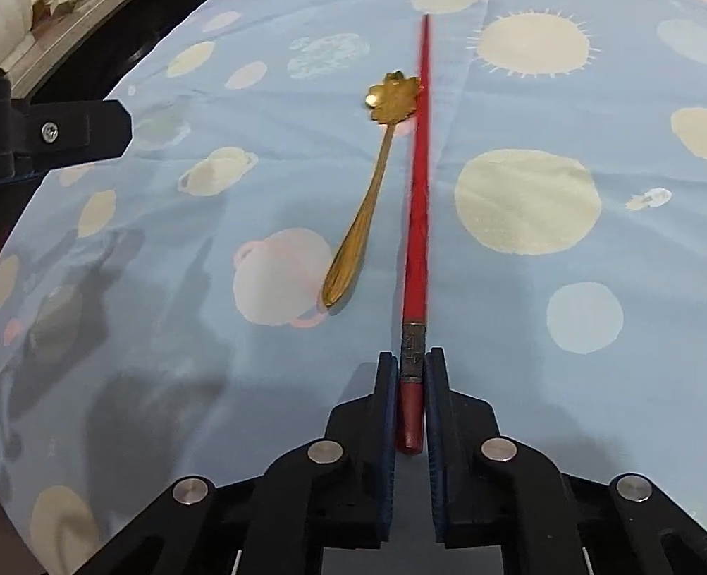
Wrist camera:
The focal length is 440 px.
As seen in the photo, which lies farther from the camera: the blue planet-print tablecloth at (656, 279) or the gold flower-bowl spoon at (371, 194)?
gold flower-bowl spoon
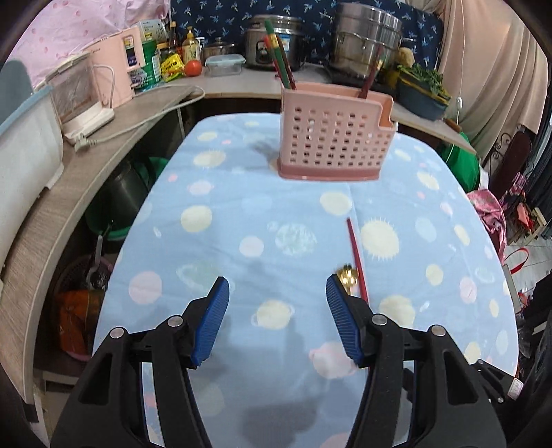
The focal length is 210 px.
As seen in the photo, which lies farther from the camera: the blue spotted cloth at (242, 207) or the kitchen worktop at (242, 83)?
kitchen worktop
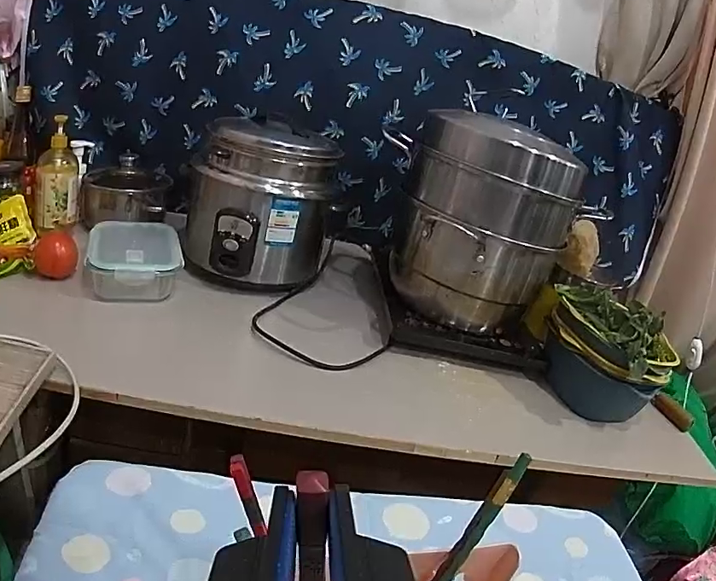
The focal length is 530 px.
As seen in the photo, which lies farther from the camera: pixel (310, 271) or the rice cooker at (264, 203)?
pixel (310, 271)
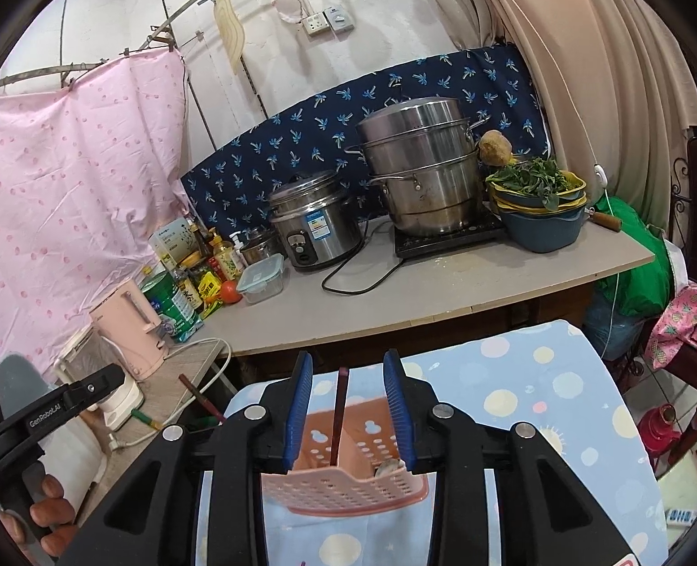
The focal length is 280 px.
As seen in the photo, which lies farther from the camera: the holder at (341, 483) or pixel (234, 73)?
pixel (234, 73)
